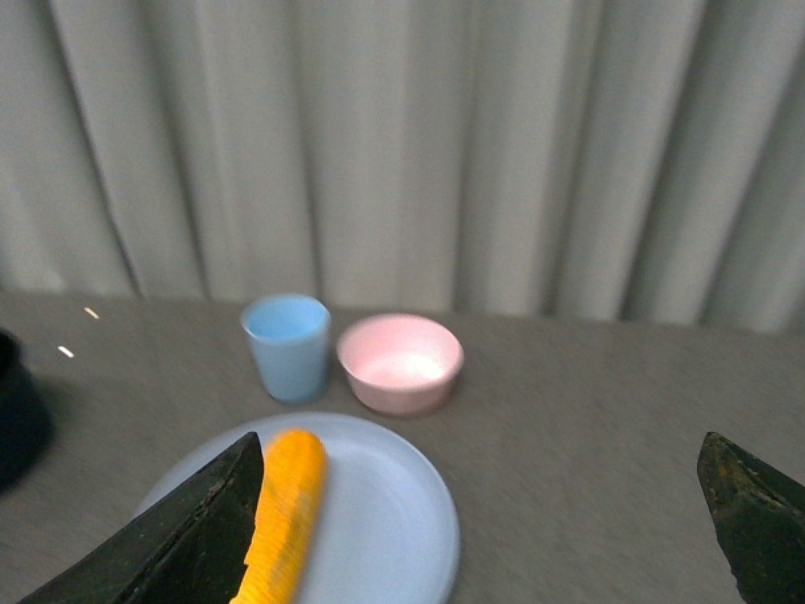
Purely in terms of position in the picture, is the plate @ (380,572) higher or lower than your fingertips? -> Lower
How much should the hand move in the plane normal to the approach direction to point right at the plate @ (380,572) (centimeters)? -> 4.1 cm to the left and 26.5 cm down
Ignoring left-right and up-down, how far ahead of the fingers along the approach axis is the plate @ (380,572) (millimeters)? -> Around 158 mm
